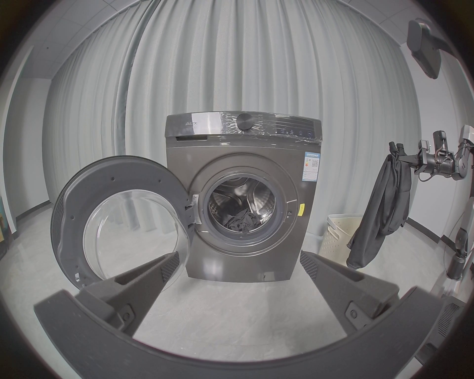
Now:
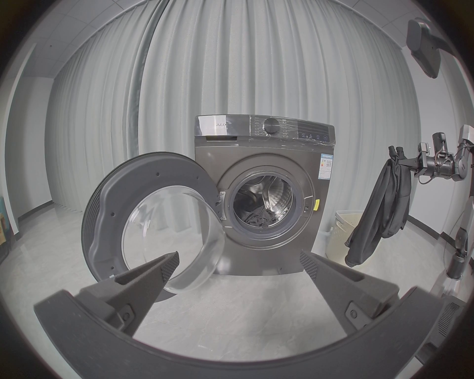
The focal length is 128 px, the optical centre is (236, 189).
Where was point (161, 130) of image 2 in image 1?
[147, 131]
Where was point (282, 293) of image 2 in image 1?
[264, 303]
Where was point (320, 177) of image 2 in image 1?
[304, 178]
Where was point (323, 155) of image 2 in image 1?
[307, 154]
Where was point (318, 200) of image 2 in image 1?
[303, 204]
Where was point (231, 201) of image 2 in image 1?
[206, 204]
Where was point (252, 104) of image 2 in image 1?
[239, 101]
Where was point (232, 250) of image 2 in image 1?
[210, 256]
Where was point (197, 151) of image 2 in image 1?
[169, 152]
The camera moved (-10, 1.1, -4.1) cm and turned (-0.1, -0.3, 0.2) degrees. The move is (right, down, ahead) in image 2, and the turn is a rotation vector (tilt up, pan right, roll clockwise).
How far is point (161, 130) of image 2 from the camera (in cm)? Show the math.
Match in image 1: (147, 131)
Lens distortion: too large to triangulate
Depth by eye ≈ 84.1 cm
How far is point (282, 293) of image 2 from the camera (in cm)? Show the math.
Match in image 1: (264, 303)
Lens distortion: too large to triangulate
Depth by eye ≈ 54.8 cm
